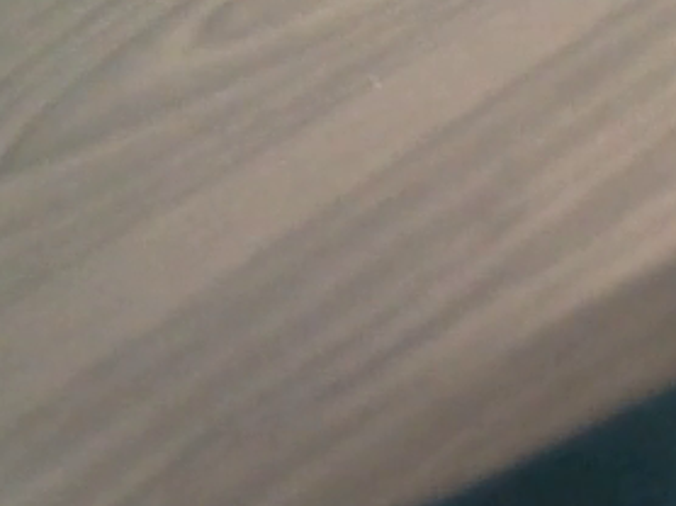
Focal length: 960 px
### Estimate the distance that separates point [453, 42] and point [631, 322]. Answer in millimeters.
Straight line: 64 mm.

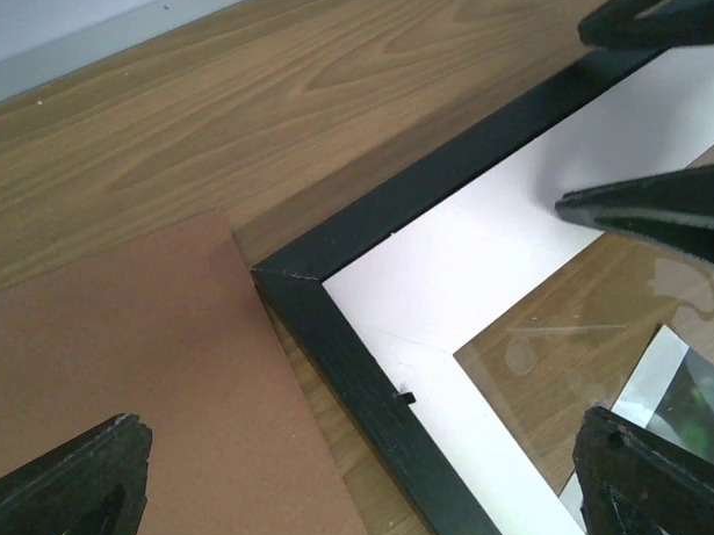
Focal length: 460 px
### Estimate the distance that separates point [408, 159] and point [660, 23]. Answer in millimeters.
Straight line: 118 mm.

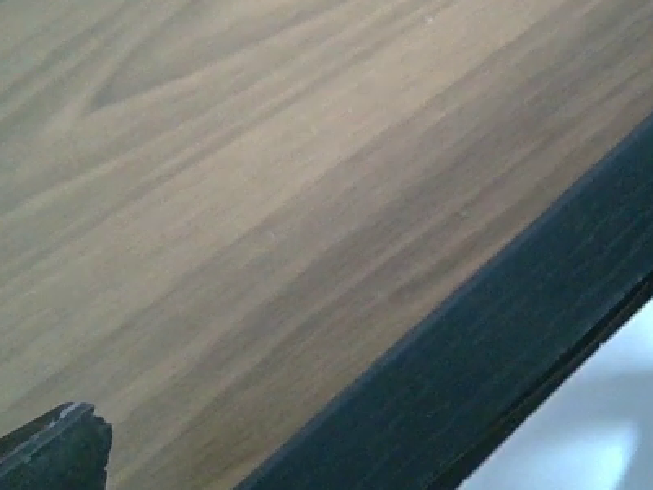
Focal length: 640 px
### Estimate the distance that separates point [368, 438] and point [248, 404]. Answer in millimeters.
Straight line: 34 mm.

